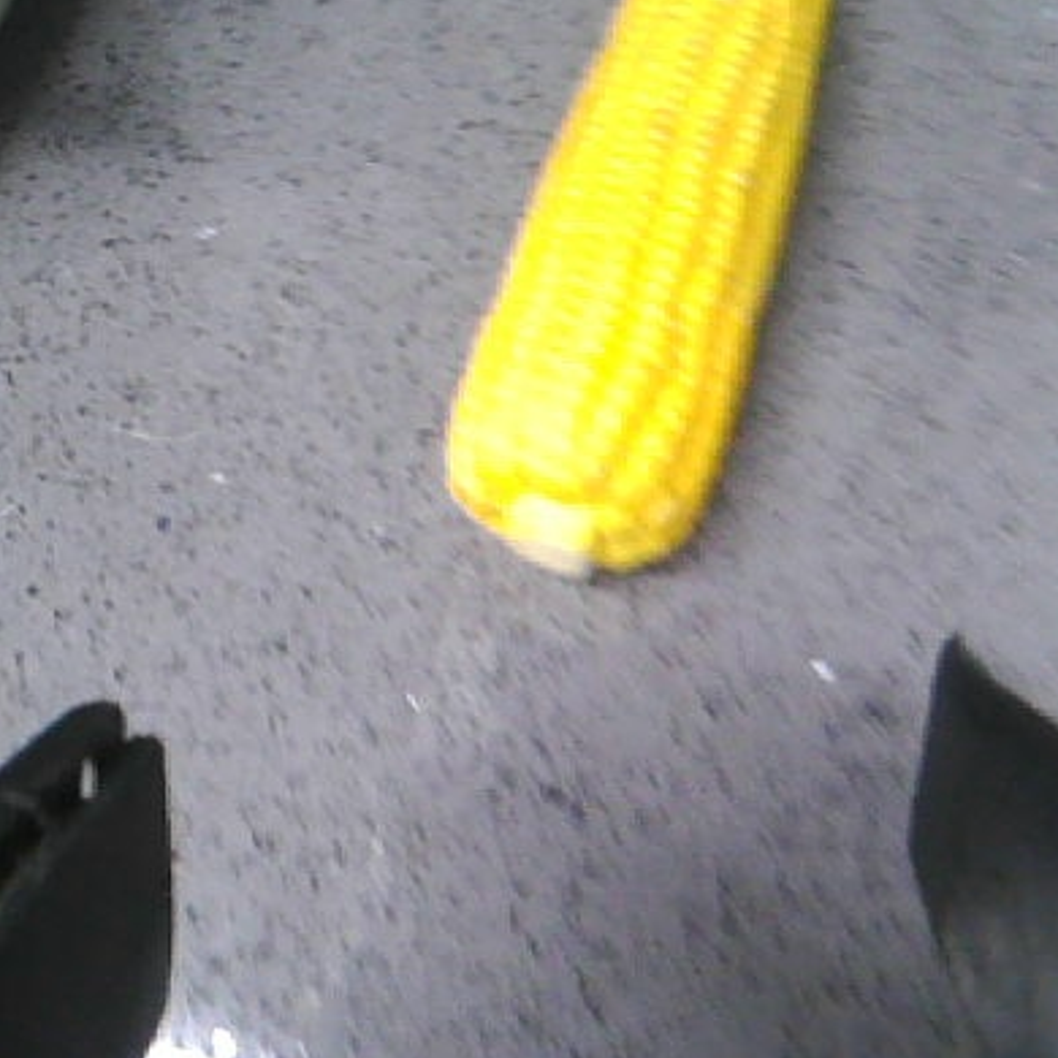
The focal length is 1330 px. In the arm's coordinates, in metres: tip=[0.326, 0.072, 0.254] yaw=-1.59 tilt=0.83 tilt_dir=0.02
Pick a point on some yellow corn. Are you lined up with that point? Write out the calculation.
Yellow corn: pixel (600, 394)
Where the gripper would land if lowered vertically: (577, 958)
Error right in the picture ~ 0.008 m
Error up in the picture ~ 0.087 m
Picture right, in the arm's axes = (cos(yaw), sin(yaw)) = (cos(-1.59), sin(-1.59)) = (-0.019, -1.000)
Picture up, in the arm's axes = (-sin(yaw), cos(yaw)) = (1.000, -0.019)
Move = error right * picture right + error up * picture up = 0.008 * (-0.019, -1.000) + 0.087 * (1.000, -0.019) = (0.087, -0.010) m
Target = tip + move = (0.326, 0.072) + (0.087, -0.010) = (0.413, 0.062) m
Length of the move = sqrt(0.087**2 + (-0.010)**2) = 0.088 m
Lined up (within 0.02 m)? 0.088 >= 0.02, so no
